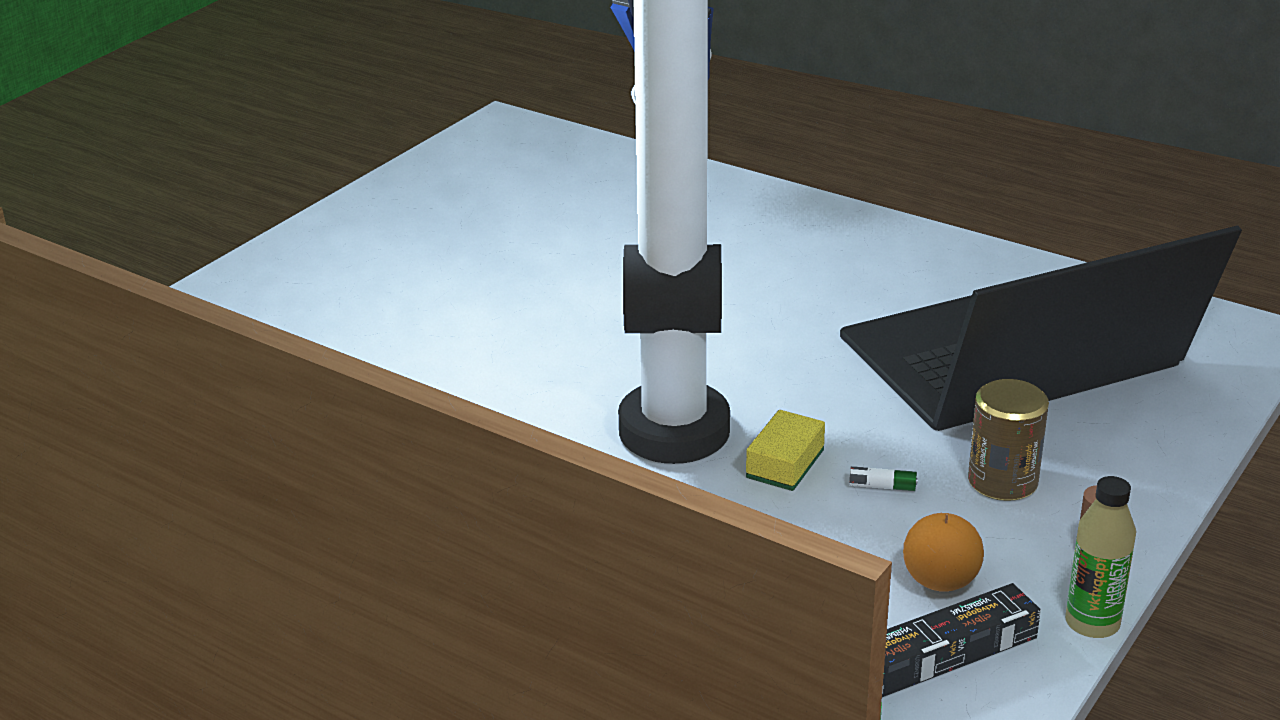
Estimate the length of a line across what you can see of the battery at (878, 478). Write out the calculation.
True span ≈ 7.0 cm
Edge pixels: (850, 476), (917, 481)
Span in pixels = √((917 − 850)² + (481 − 476)²) = 67 px
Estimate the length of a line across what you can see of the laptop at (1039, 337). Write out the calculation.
True span ≈ 38.1 cm
Edge pixels: (884, 380), (1215, 289)
Span in pixels = √((1215 − 884)² + (380 − 289)²) = 343 px
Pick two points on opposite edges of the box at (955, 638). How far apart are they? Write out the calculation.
True span ≈ 5.5 cm
Edge pixels: (944, 608), (965, 664)
Span in pixels = √((965 − 944)² + (664 − 608)²) = 60 px
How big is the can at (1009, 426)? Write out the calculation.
True span ≈ 12.7 cm
Edge pixels: (1000, 499), (1015, 379)
Span in pixels = √((1015 − 1000)² + (499 − 379)²) = 121 px
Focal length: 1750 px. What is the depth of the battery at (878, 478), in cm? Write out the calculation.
Distance from the camera = focal length × true span ÷ span in pixels = 1750 × 7.0 ÷ 67 = 182.8 cm
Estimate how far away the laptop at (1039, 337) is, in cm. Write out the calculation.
Distance from the camera = focal length × true span ÷ span in pixels = 1750 × 38.1 ÷ 343 = 194.4 cm
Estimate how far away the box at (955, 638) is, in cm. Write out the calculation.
Distance from the camera = focal length × true span ÷ span in pixels = 1750 × 5.5 ÷ 60 = 160.4 cm
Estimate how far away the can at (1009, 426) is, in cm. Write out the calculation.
Distance from the camera = focal length × true span ÷ span in pixels = 1750 × 12.7 ÷ 121 = 183.7 cm
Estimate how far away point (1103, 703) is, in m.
2.810
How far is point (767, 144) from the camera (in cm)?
458.1
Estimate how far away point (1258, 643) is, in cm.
292.3
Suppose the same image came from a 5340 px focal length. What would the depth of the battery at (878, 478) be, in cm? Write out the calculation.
Distance from the camera = focal length × true span ÷ span in pixels = 5340 × 7.0 ÷ 67 = 557.9 cm
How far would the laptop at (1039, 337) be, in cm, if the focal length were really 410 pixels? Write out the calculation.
Distance from the camera = focal length × true span ÷ span in pixels = 410 × 38.1 ÷ 343 = 45.5 cm
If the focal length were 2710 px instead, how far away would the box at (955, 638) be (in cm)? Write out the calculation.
Distance from the camera = focal length × true span ÷ span in pixels = 2710 × 5.5 ÷ 60 = 248.4 cm
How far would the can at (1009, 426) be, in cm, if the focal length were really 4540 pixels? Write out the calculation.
Distance from the camera = focal length × true span ÷ span in pixels = 4540 × 12.7 ÷ 121 = 476.5 cm
